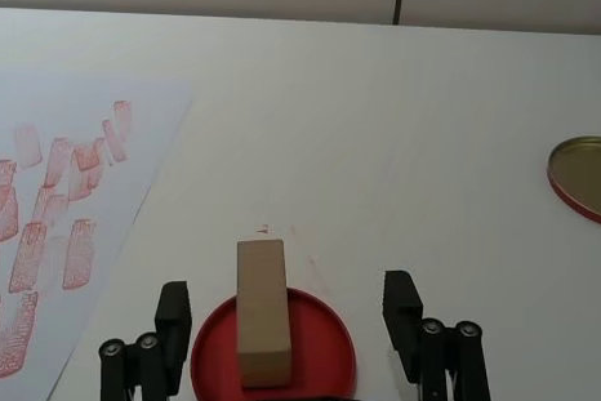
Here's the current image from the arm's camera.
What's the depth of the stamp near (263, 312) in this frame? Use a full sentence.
Seen from the camera, the stamp near (263, 312) lies at a depth of 0.176 metres.
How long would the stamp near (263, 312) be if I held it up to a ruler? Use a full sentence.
Measured along its longest side, the stamp near (263, 312) is about 0.054 metres.
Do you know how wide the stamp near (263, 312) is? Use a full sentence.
Width-wise, the stamp near (263, 312) comes in at 0.017 metres.
